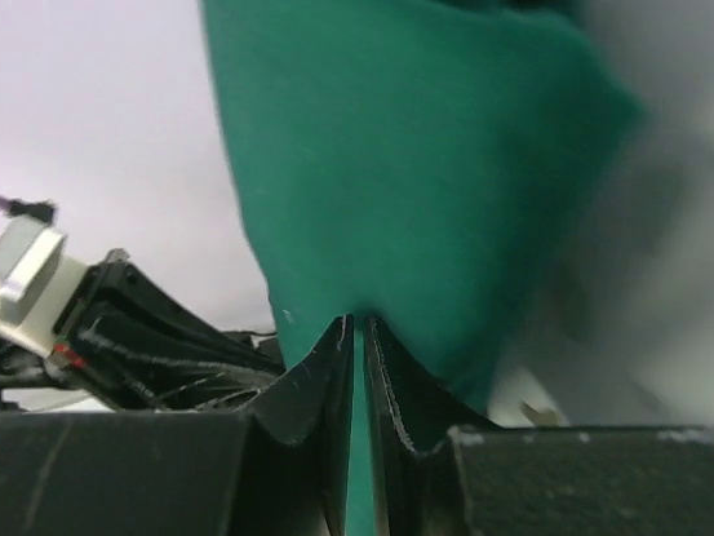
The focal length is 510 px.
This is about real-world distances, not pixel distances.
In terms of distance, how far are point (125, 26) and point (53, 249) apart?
1.479ft

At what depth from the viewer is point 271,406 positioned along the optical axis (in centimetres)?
8.1

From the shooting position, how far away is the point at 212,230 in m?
0.810

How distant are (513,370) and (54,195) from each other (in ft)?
2.362

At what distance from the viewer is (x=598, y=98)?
0.274 ft

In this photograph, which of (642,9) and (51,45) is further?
(51,45)

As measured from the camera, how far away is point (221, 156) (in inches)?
28.94

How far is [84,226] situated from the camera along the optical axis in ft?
2.393

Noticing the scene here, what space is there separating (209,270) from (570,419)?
79.6 centimetres

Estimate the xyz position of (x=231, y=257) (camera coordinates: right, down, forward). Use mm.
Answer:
(-211, -18, 859)

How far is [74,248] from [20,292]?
569 millimetres

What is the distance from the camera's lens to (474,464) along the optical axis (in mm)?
32

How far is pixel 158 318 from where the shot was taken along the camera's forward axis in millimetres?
311

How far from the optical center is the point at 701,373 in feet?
0.262

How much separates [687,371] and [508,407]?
7.5 centimetres

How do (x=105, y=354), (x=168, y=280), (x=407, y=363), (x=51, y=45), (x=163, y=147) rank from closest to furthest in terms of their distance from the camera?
(x=407, y=363) → (x=105, y=354) → (x=51, y=45) → (x=163, y=147) → (x=168, y=280)

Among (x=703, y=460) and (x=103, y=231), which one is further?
(x=103, y=231)

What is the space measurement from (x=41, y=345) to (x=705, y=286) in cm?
30.4

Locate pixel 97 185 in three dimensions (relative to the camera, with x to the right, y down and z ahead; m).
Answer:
(-0.358, -0.114, 0.699)

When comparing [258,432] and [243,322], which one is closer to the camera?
[258,432]

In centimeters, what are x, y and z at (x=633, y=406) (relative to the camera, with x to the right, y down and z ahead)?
(5.4, 2.7, 9.8)

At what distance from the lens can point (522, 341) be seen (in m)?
0.134

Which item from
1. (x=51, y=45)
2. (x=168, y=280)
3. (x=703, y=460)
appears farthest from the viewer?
(x=168, y=280)
